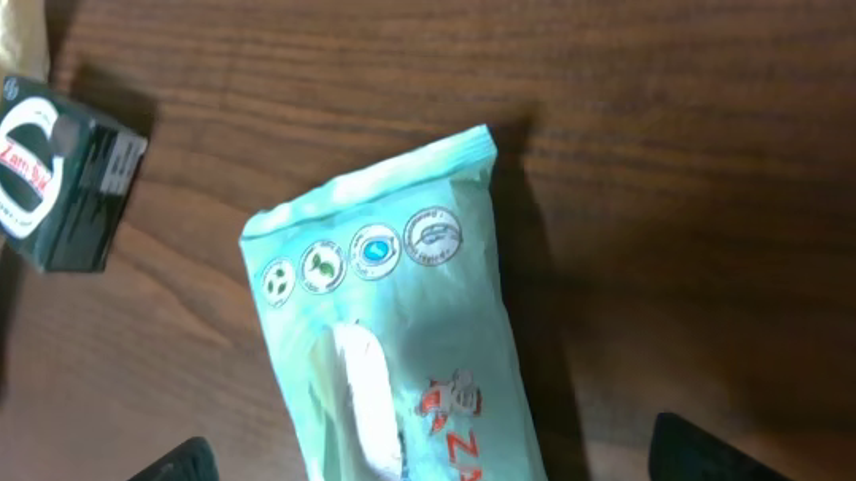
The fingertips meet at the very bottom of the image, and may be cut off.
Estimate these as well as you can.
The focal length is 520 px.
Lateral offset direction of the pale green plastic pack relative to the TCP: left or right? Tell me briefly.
Left, I think.
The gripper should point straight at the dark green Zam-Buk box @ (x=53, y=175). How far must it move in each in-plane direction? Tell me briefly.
Approximately 13.9cm to the left and 2.8cm up.
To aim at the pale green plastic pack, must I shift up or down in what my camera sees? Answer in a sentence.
The gripper should go up.
